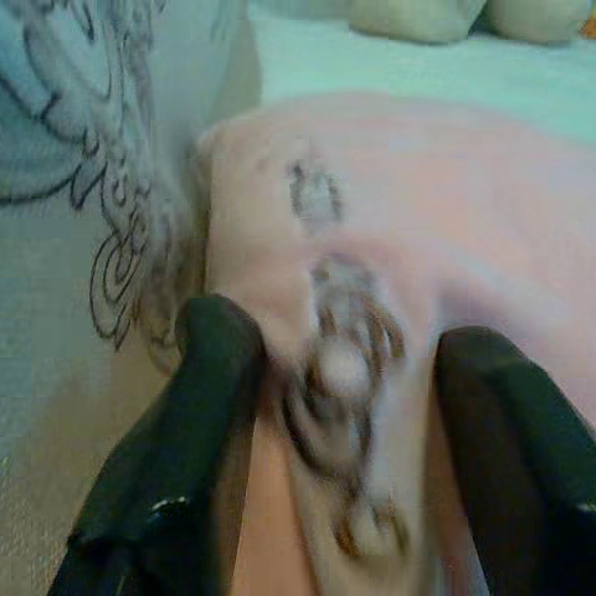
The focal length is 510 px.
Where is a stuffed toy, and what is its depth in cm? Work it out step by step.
Position in the image: (431, 21)
Edge pixels: (350, 21), (585, 21)
Size in pixels = 585 − 350 = 235 px
Actual size ≈ 42.5 cm
Depth = focal length × actual size ÷ size in pixels = 510 × 42.5 ÷ 235 = 92.2 cm
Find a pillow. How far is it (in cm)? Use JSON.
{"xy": [379, 222], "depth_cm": 12.1}
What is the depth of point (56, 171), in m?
0.093
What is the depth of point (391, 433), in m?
0.084
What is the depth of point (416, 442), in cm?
8.5
